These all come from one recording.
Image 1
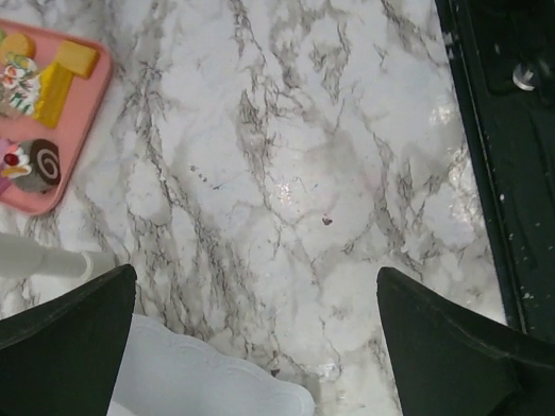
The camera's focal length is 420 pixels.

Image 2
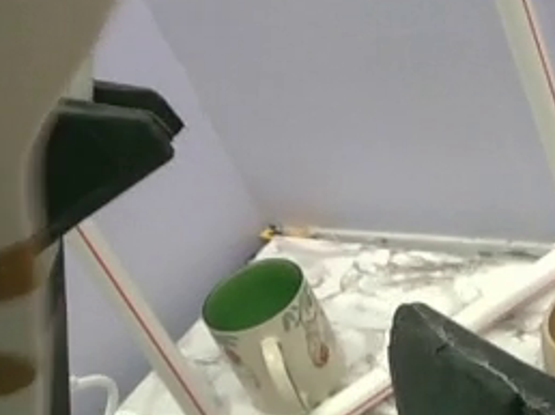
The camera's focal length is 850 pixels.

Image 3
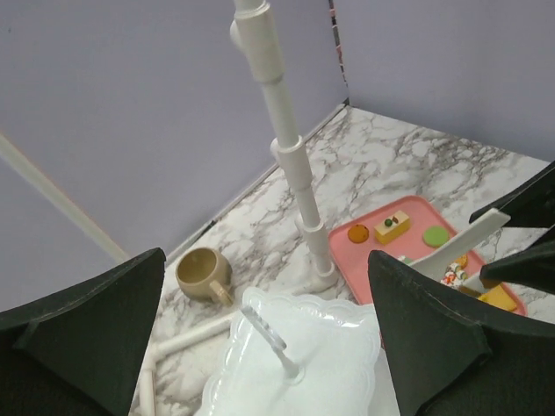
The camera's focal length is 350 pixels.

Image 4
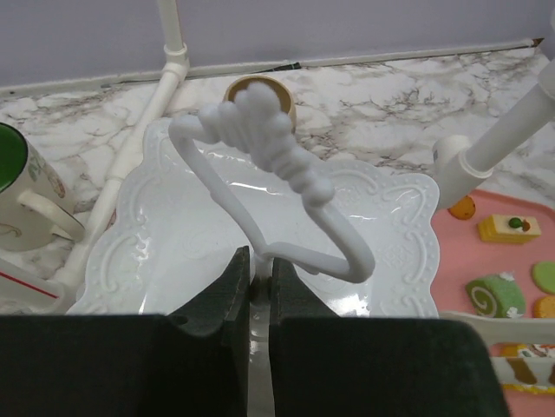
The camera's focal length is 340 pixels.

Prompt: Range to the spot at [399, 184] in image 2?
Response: Roughly 92.8 cm

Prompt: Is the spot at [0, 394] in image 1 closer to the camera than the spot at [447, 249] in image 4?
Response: Yes

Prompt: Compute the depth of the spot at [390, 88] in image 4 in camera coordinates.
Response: Roughly 58.4 cm

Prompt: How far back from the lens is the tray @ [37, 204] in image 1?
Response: Roughly 48.7 cm

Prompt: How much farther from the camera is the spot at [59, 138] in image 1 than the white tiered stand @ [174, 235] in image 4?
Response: 34.0 cm

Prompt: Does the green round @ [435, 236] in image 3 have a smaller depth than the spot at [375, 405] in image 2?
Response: Yes

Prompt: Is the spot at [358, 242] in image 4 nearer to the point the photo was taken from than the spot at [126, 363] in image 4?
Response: No

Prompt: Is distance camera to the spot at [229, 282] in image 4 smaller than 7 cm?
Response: No

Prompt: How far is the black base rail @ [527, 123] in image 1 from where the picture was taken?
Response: Roughly 38.1 cm

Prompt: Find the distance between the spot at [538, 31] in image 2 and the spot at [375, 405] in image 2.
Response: Roughly 34.2 cm

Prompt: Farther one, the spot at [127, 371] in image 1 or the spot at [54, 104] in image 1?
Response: The spot at [54, 104] in image 1

